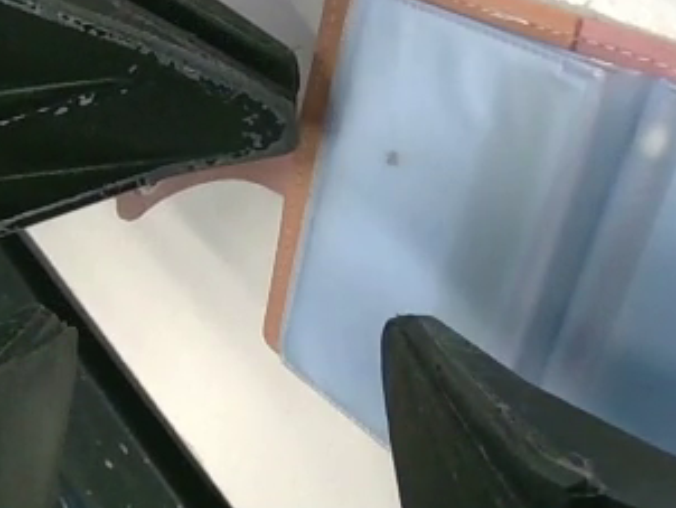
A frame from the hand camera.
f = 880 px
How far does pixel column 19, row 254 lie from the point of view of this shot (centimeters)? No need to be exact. From where the picture was taken, pixel column 19, row 254 is about 32 centimeters away.
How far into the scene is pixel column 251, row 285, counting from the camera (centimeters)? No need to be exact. Measured from the camera, pixel column 251, row 285 is 23 centimeters away.
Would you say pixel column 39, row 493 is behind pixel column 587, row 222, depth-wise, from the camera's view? no
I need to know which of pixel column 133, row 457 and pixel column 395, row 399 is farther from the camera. Comparing how far pixel column 133, row 457 and pixel column 395, row 399 are from the camera, the farther is pixel column 133, row 457.
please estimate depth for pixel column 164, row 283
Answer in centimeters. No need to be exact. Pixel column 164, row 283 is at a depth of 26 centimeters.
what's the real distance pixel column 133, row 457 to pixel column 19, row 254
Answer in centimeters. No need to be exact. The distance of pixel column 133, row 457 from pixel column 19, row 254 is about 9 centimeters.
